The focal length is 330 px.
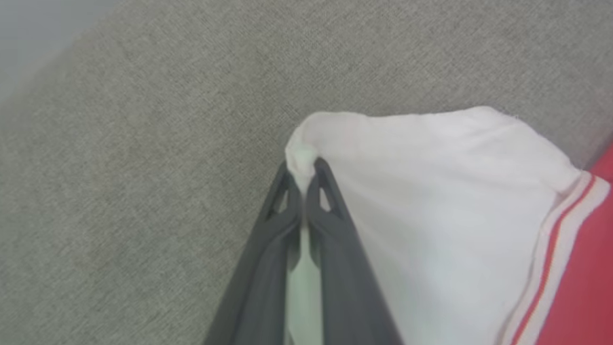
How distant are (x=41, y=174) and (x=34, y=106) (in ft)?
0.140

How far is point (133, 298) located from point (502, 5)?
9.63 inches

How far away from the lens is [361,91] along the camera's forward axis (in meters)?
0.170

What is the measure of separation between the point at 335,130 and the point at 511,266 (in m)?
0.108

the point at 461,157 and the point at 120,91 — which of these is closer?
the point at 461,157

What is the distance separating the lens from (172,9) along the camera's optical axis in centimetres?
19.0

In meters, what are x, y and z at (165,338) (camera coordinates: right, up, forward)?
(-0.066, -0.078, 0.166)

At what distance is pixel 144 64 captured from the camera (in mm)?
186

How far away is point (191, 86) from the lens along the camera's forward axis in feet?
0.592

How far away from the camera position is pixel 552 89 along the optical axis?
163 mm

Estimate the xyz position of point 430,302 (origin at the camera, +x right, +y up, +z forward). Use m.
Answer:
(0.058, -0.061, 0.159)

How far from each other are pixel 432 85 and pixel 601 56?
0.094m

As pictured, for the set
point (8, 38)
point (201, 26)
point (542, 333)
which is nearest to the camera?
point (542, 333)

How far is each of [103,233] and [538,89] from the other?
235 millimetres

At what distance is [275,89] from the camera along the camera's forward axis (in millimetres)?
175

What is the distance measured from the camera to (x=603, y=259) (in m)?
0.155

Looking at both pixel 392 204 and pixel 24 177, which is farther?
pixel 24 177

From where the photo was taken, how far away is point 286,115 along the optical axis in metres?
0.172

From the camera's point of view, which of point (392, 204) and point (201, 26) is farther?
point (201, 26)

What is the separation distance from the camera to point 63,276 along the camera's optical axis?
17.4 cm

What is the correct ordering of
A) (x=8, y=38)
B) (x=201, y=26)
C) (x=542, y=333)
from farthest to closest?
(x=8, y=38) > (x=201, y=26) > (x=542, y=333)

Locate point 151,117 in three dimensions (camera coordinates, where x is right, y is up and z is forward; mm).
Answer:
(-83, 30, 180)

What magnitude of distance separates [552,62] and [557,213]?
0.079m
